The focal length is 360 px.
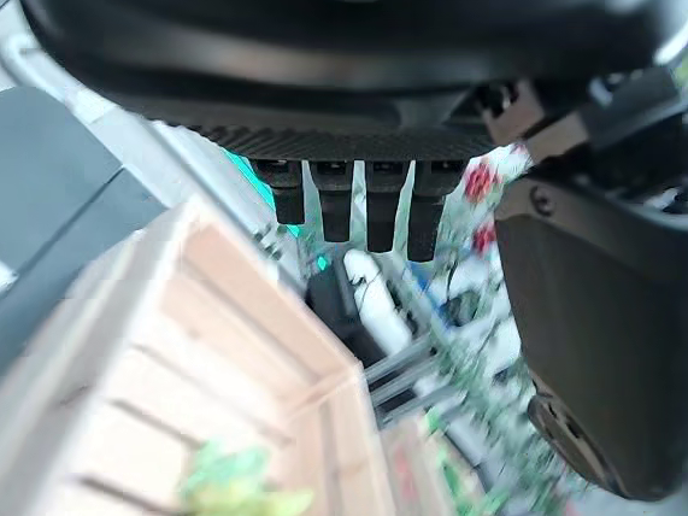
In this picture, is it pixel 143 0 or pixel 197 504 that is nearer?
pixel 143 0

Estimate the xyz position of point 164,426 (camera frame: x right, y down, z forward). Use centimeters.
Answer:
(-18.5, 17.3, 37.4)

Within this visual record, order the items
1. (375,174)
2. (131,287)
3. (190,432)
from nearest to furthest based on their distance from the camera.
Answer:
(375,174), (131,287), (190,432)

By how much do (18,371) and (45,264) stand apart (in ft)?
0.43

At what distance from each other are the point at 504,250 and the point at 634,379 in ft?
0.12

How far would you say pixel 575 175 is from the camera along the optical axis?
2.52 inches

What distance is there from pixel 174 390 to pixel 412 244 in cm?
36.6

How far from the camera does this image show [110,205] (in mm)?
506

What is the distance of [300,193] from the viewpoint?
0.13 meters

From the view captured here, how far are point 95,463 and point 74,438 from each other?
0.512 feet

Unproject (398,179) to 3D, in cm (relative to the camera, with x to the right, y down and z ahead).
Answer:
(1.6, -2.3, 10.6)

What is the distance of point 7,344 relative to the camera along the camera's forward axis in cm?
29.9

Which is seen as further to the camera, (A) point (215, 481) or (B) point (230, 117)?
(A) point (215, 481)

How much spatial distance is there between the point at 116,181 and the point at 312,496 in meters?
0.51

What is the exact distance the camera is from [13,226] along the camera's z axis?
369 mm

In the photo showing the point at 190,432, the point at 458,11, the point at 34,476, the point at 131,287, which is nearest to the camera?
the point at 458,11

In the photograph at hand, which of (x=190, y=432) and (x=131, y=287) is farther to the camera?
(x=190, y=432)

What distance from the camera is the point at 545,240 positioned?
73mm

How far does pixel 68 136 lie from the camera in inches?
20.21

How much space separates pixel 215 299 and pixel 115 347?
231mm

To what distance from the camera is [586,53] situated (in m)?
0.05

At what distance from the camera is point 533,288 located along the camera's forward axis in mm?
81

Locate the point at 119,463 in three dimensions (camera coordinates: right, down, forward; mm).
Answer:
(-195, 179, 315)
